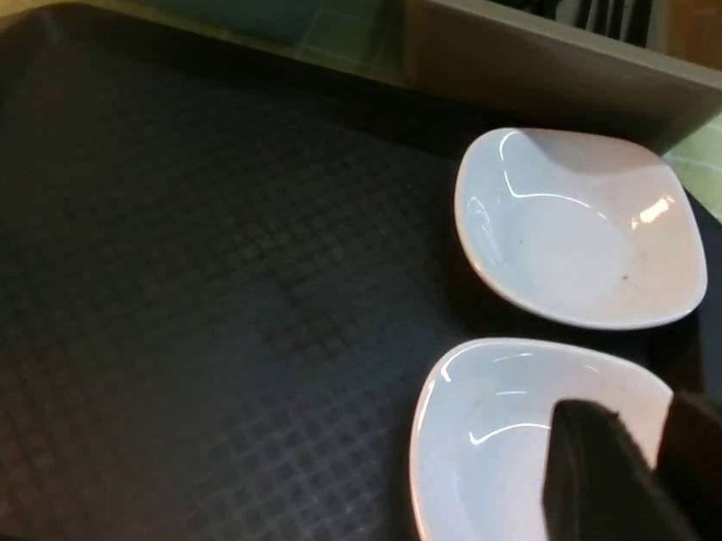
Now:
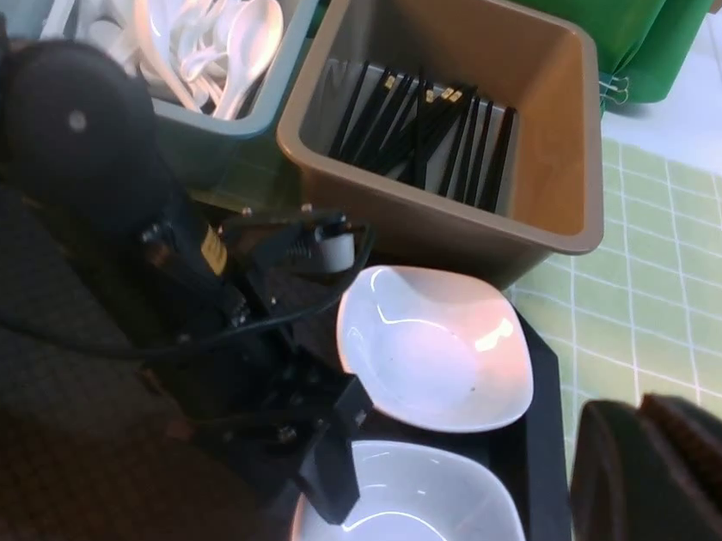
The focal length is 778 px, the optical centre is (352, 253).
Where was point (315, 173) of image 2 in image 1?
[424, 5]
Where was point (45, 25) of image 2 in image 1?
out of view
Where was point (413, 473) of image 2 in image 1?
[558, 379]
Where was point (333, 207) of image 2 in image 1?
[446, 50]
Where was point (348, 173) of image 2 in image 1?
[465, 3]
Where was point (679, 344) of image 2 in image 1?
out of view
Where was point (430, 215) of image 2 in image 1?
[570, 55]
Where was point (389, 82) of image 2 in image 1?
out of view
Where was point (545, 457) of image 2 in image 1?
out of view
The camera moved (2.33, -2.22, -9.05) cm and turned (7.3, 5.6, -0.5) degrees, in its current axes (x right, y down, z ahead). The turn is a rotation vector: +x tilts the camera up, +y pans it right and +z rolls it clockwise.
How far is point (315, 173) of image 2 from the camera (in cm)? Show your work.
Same point in image 1: (424, 5)
Lens distortion: small
With the camera's turn undone = (424, 5) rotated by (-7.3, -5.6, 0.5) degrees = (348, 112)
Shift in y = 112 − 173 = -61 px
Pixels from centre = 112 − 253 = -141 px
Depth = (focal length × move down − pixels from centre × move ahead) / shift = (778 × (-2.22) − (-141) × (-9.05)) / (-61) = (-1727.16 − 1276.05) / (-61) = -3003.21 / (-61) = 49.2 cm
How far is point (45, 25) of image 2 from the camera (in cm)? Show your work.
Same point in image 1: out of view, so can't triangulate
Depth by eye ≈ 60.5 cm
